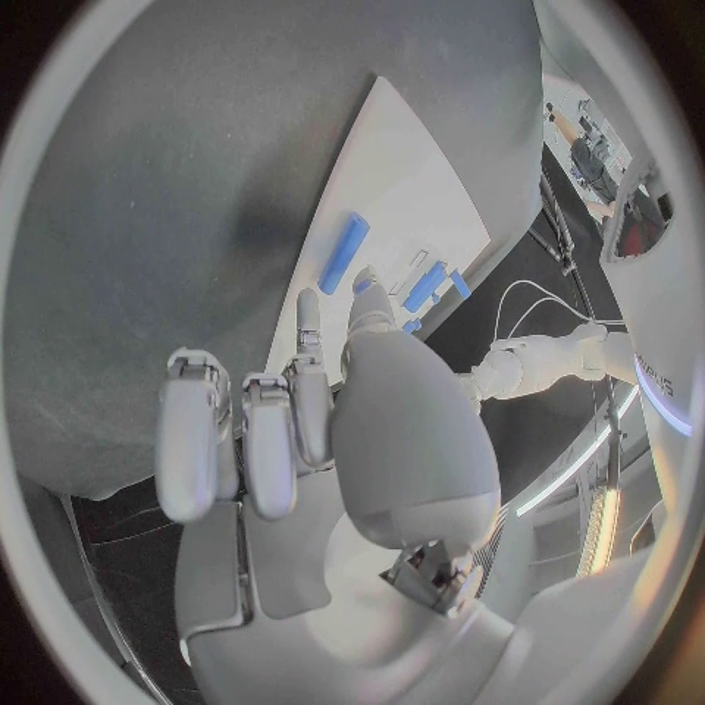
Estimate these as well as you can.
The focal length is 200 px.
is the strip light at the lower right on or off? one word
on

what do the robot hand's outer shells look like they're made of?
smooth hard plastic

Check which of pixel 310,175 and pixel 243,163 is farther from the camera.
Pixel 310,175.

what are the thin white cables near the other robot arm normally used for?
carrying power or signals

